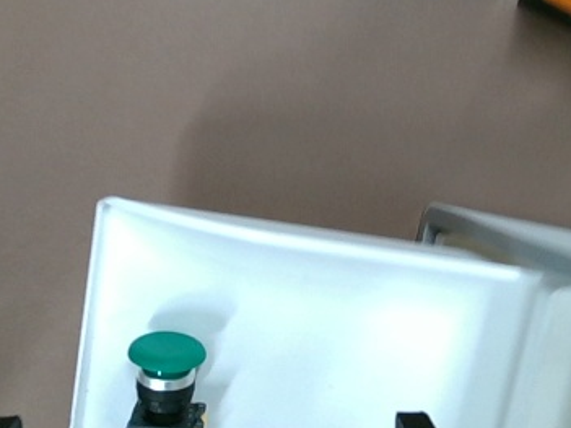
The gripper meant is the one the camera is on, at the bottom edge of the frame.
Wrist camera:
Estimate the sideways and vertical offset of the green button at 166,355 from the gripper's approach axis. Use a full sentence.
It's 0.028 m to the left and 0.031 m down in the gripper's frame.
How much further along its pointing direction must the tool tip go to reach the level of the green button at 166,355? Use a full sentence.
The green button at 166,355 lies ahead of the gripper tips, along the gripper axis, by 0.133 m.
